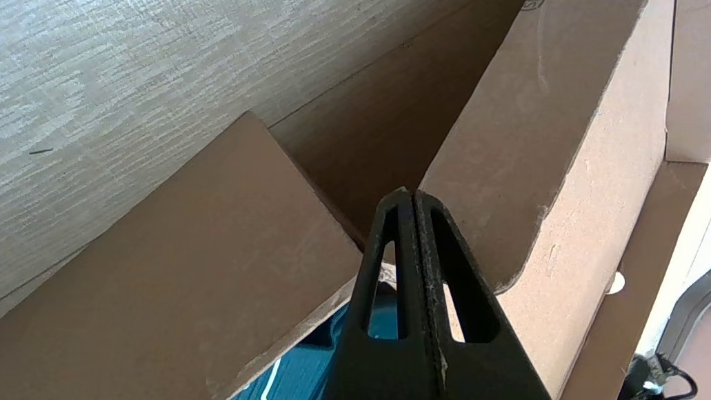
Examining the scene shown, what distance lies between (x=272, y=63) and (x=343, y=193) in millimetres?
94

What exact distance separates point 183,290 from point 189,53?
0.330 feet

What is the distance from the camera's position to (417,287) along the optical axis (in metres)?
0.095

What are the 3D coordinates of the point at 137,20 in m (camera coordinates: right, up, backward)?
(-0.085, 0.070, -0.181)

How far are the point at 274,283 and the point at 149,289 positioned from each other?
60 millimetres

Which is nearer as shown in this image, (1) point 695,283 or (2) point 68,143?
(2) point 68,143

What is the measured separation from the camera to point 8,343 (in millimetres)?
204

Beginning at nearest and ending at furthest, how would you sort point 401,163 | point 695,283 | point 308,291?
point 308,291
point 401,163
point 695,283

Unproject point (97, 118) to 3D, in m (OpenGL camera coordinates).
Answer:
(-0.107, 0.034, -0.191)

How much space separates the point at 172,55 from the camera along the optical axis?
0.194 metres

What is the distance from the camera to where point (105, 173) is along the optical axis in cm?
20.4

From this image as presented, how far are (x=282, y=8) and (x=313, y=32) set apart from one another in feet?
0.063

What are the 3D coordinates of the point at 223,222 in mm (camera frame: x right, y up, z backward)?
(-57, -10, -196)

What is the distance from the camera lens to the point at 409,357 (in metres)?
0.077

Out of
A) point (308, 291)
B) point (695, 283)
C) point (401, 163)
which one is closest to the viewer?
point (308, 291)

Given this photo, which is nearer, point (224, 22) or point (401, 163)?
point (224, 22)

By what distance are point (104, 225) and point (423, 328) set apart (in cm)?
18.7

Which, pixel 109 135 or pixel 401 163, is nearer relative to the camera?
pixel 109 135

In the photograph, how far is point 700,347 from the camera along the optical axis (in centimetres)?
93.9

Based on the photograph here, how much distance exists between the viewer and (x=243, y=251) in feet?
0.606

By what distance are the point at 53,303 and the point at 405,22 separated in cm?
22.3

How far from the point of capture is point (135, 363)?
0.173 metres

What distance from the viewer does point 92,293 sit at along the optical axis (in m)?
0.202
